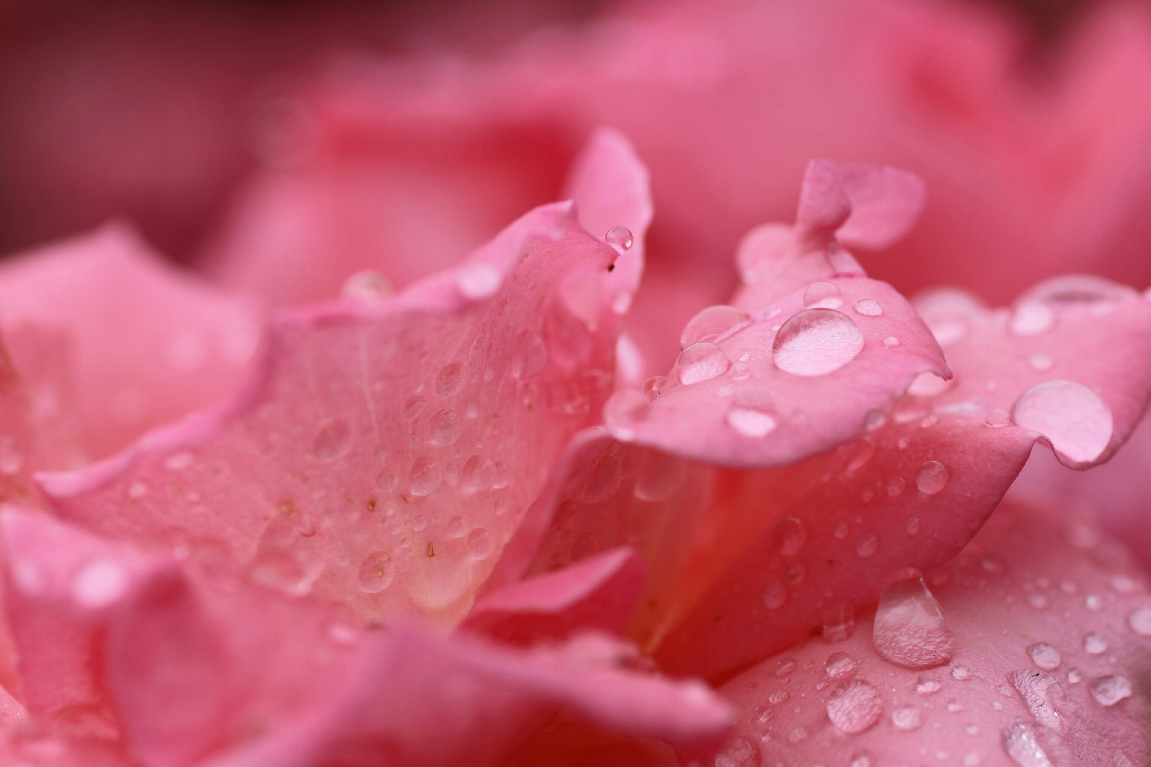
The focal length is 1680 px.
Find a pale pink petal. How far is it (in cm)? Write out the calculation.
Location: (383, 434)
Endpoints: (116, 536), (614, 314)
Span in the image = sqrt((614 - 116)**2 + (536 - 314)**2) = 545 px
True span ~ 2.7 cm
Distance = focal length * true span / span in the image = 1680 * 2.7 / 545 = 8.3 cm
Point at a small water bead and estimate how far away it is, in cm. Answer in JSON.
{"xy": [1066, 418], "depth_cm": 8.5}
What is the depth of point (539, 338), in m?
0.087
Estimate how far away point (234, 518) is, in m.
0.082
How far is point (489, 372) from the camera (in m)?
0.084
